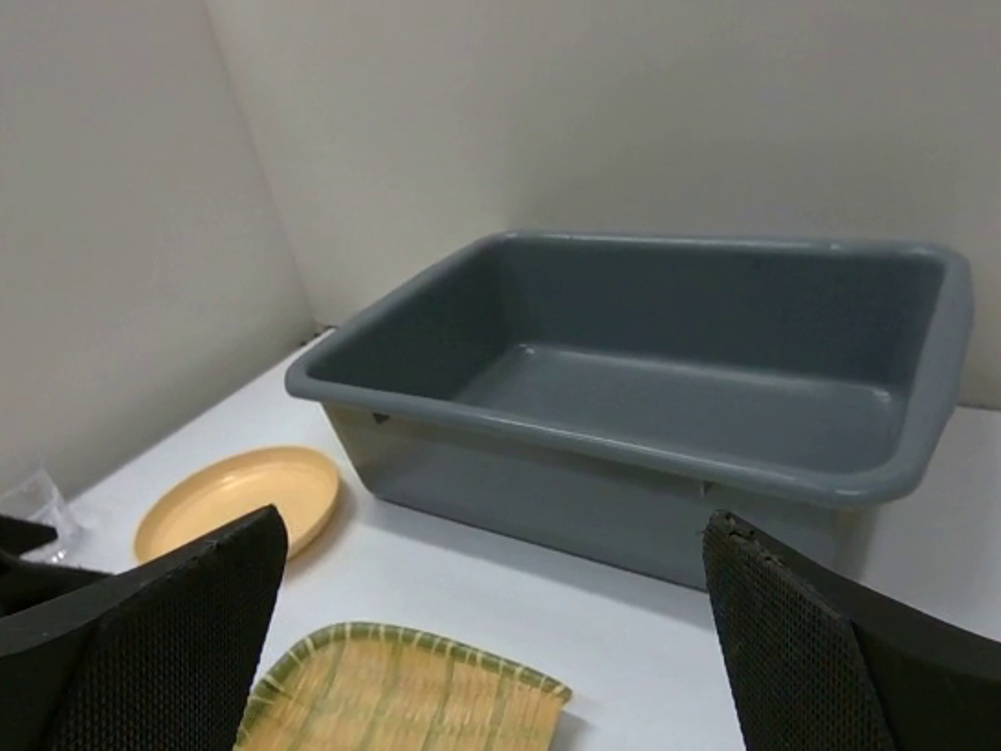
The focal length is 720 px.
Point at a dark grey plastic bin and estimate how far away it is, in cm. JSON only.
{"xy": [563, 392], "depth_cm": 80.0}
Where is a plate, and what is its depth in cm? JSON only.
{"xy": [294, 477], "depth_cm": 74.1}
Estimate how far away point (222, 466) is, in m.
0.75
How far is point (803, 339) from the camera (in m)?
0.71
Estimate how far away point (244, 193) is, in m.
0.99
